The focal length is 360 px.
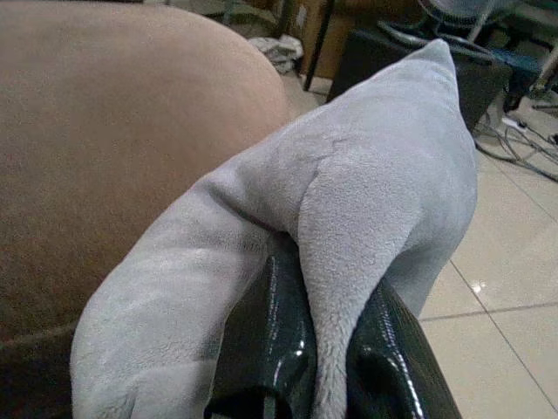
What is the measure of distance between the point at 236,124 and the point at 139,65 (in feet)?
0.395

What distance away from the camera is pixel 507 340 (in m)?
0.764

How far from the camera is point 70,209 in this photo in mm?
243

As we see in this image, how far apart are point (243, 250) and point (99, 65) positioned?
332 mm

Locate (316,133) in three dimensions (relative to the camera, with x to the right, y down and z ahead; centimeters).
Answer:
(1.0, -2.2, 10.4)

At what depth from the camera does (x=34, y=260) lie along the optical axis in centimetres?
22.4

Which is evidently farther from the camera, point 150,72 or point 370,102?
point 150,72

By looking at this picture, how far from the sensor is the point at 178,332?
89 mm

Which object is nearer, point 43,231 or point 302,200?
point 302,200

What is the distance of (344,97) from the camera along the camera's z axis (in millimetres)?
147

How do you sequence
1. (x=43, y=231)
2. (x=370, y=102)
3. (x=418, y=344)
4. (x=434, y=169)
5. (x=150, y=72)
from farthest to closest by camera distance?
(x=150, y=72) > (x=43, y=231) > (x=370, y=102) > (x=434, y=169) > (x=418, y=344)

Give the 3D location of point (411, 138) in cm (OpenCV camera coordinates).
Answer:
(3.5, -2.0, 9.8)

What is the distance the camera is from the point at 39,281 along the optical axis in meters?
0.222

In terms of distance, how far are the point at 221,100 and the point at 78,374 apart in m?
0.330

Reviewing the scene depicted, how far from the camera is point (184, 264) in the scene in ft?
0.361

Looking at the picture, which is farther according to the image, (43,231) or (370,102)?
(43,231)

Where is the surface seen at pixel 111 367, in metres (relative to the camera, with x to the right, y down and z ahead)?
(-0.040, 0.037, 0.084)

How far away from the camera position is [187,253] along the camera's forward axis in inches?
4.50

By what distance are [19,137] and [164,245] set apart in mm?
225

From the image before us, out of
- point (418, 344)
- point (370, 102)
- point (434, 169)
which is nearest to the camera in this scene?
point (418, 344)

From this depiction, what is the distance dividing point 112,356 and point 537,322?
3.269 feet

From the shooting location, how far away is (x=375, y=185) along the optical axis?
7.4 centimetres

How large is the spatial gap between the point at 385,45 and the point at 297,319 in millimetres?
1219
